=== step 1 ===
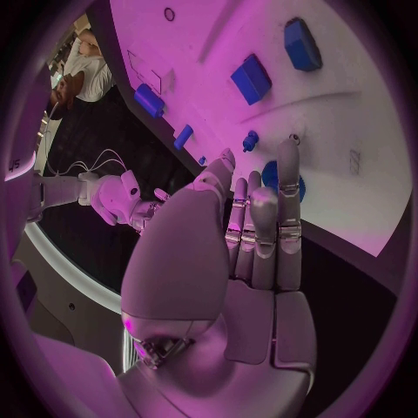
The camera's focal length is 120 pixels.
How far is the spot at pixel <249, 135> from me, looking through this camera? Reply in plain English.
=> The camera's distance to the spot at pixel <249, 135> comes out to 11.9 cm.
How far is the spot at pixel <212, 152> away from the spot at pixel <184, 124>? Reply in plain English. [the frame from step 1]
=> The real-world distance between the spot at pixel <212, 152> and the spot at pixel <184, 124> is approximately 6.9 cm.
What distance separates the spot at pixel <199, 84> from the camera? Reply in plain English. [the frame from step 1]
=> Along the camera's viewing axis, the spot at pixel <199, 84> is 10.6 cm out.
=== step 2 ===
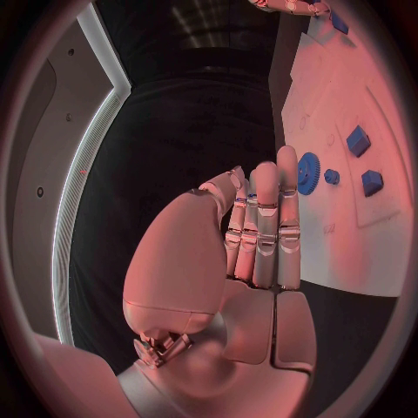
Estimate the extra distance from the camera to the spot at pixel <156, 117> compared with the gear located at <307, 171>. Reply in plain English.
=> The spot at pixel <156, 117> is farther from the camera than the gear located at <307, 171> by 62.9 cm.
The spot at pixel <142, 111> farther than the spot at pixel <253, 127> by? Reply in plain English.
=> The spot at pixel <142, 111> is farther from the camera than the spot at pixel <253, 127> by 16.1 cm.
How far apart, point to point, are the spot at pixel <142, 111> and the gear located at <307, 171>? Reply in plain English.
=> The spot at pixel <142, 111> and the gear located at <307, 171> are 122.3 cm apart.
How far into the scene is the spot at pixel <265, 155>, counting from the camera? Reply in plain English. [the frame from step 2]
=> The spot at pixel <265, 155> appears at a camera distance of 62.4 cm.
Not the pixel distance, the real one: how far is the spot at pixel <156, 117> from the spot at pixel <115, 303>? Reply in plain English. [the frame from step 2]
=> The vector from the spot at pixel <156, 117> to the spot at pixel <115, 303> has a length of 111.8 cm.
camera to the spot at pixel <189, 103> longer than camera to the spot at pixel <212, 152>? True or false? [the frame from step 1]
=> false
